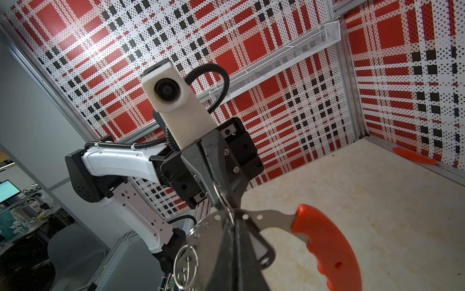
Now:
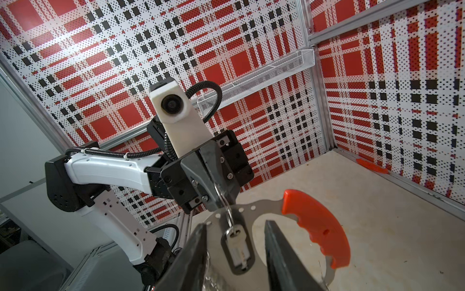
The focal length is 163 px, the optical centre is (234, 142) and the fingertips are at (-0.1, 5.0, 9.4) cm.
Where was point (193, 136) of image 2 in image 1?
[195, 126]
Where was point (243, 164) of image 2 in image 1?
[252, 156]
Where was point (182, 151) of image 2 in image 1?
[184, 142]
